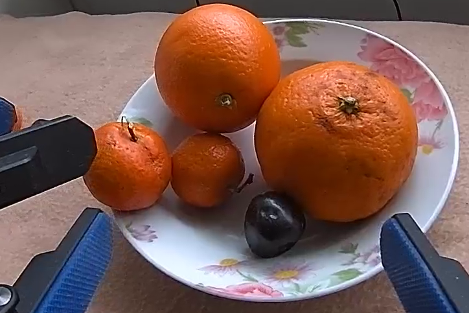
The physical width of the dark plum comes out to 2.6 cm.
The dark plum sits 15.1 cm from the camera.
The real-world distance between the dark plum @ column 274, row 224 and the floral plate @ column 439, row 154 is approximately 8.2 cm.
